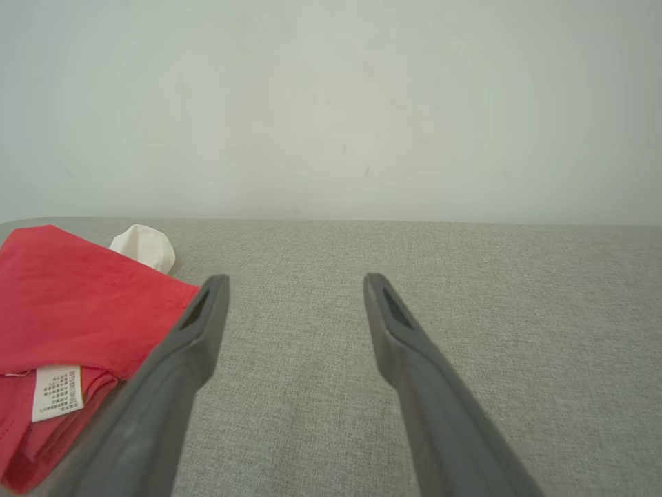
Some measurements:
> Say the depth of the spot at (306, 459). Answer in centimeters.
16.0
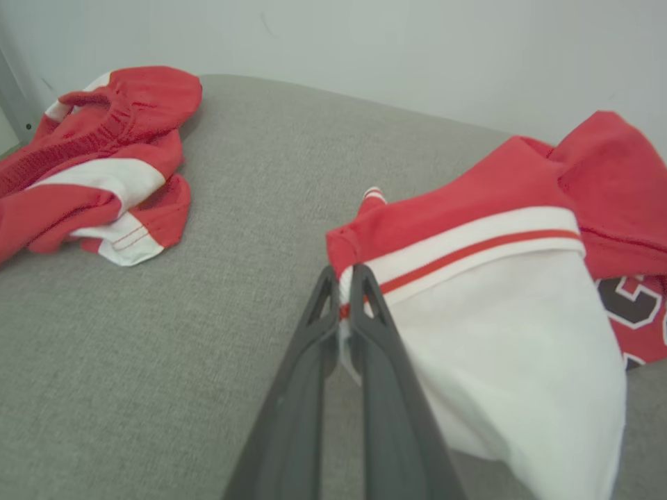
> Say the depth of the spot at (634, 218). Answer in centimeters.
18.1
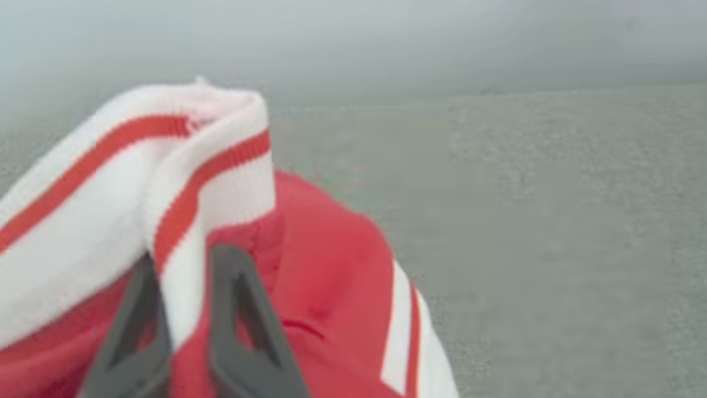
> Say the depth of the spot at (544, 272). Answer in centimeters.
28.8
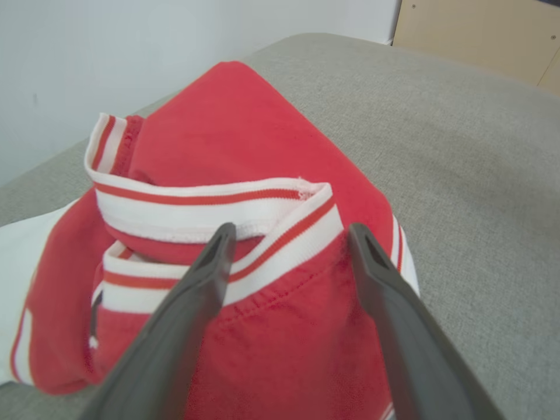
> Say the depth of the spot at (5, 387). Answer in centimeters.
12.7
